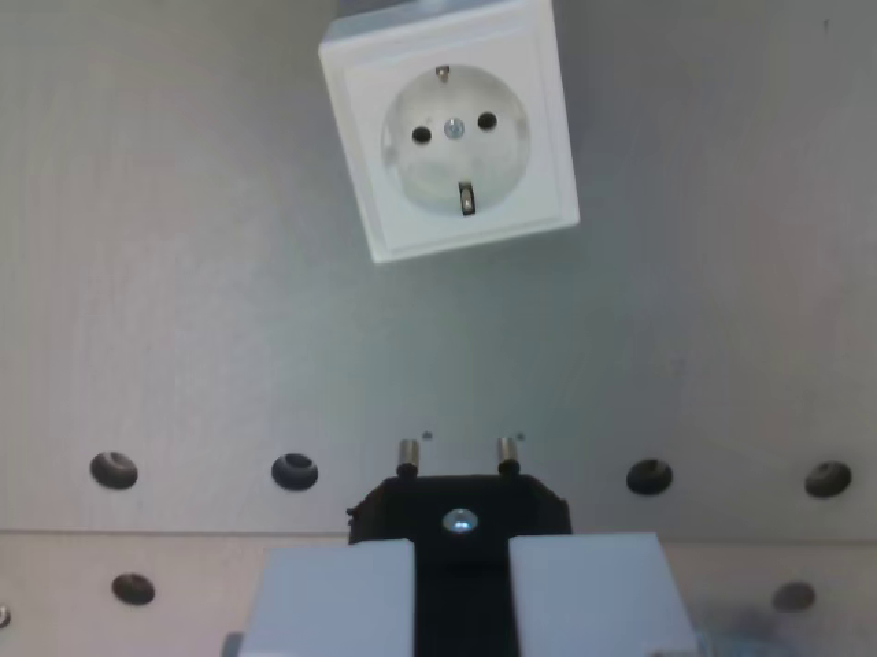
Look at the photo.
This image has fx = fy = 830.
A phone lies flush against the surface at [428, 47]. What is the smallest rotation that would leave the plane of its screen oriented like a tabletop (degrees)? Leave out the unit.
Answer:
23
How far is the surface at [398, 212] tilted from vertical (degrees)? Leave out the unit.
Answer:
88
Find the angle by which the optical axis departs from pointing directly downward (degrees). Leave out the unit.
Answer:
25
